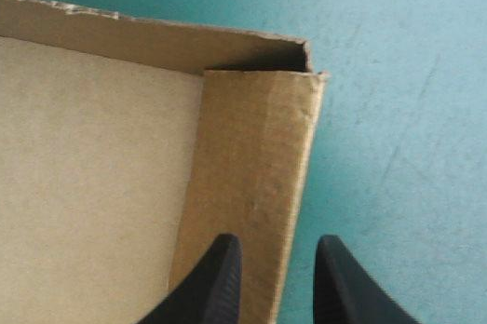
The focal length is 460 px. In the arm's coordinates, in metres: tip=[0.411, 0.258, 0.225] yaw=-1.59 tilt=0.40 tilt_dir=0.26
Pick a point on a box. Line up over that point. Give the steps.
Box: at (135, 138)
Spot straight below the gripper: (301, 211)
Error right in the picture ≈ -0.089 m
Error up in the picture ≈ 0.037 m
Picture right, in the arm's axes = (cos(yaw), sin(yaw)) = (cos(-1.59), sin(-1.59)) = (-0.019, -1.000)
Picture up, in the arm's axes = (-sin(yaw), cos(yaw)) = (1.000, -0.019)
Move = error right × picture right + error up × picture up = -0.089 × (-0.019, -1.000) + 0.037 × (1.000, -0.019) = (0.039, 0.088) m
New position = tip + move = (0.411, 0.258) + (0.039, 0.088) = (0.450, 0.346) m
Distance to move = √(0.039² + 0.088²) = 0.096 m
Lined up already (within 0.02 m)? 0.096 ≥ 0.02, so no
